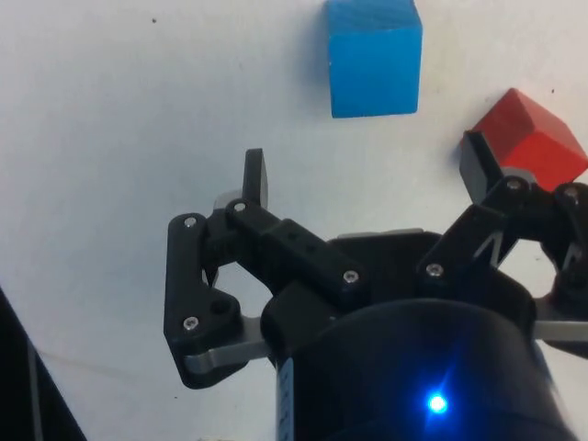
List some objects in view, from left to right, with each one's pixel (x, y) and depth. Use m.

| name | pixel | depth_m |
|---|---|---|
| blue cube | [375, 46] | 0.290 |
| red cube | [520, 133] | 0.333 |

